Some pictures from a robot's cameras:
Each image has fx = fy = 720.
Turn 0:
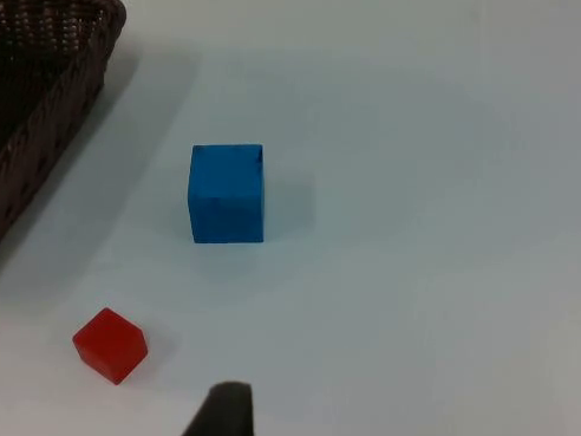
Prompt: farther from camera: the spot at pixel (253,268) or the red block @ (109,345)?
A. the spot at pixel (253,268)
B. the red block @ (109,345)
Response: A.

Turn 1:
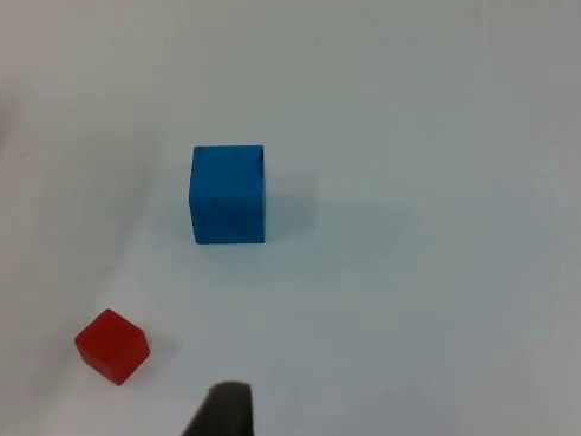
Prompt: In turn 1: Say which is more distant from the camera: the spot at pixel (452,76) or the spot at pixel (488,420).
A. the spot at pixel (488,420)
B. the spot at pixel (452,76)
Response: B.

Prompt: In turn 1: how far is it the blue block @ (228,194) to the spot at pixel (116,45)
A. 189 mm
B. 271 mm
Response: B.

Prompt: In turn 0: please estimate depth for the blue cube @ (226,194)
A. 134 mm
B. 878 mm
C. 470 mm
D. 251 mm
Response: C.

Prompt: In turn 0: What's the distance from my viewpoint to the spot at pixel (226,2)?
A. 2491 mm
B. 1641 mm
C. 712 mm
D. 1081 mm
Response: C.

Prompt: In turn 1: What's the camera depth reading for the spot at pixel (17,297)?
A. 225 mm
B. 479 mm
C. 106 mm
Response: B.

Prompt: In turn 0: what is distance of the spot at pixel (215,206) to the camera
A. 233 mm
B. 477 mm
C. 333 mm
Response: B.

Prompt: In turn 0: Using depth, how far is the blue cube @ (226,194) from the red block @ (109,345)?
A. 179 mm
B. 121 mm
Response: B.

